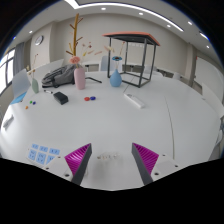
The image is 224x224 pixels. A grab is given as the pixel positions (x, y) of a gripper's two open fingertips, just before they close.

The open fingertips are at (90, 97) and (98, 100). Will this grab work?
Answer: No

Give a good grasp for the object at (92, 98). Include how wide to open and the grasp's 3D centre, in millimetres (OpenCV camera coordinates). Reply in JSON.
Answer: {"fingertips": [[89, 101], [96, 96]], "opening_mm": 68, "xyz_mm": [-106, -70, 480]}

